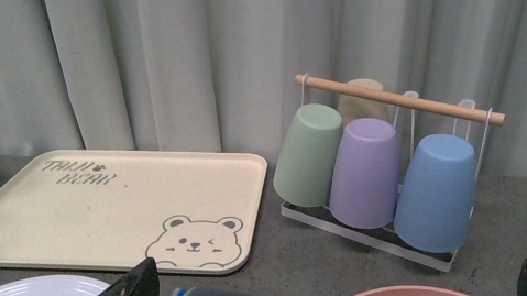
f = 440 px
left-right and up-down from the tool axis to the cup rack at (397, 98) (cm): 11.4 to the right, then 11.4 down
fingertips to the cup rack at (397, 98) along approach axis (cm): 41.5
